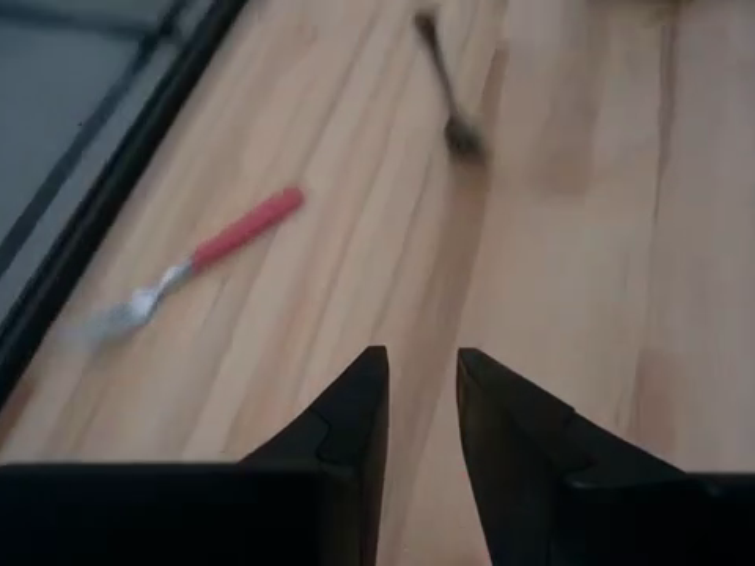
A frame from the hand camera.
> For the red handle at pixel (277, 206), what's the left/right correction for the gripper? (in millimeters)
Left 92 millimeters
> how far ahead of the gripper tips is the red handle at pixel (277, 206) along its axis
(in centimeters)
27.7 centimeters
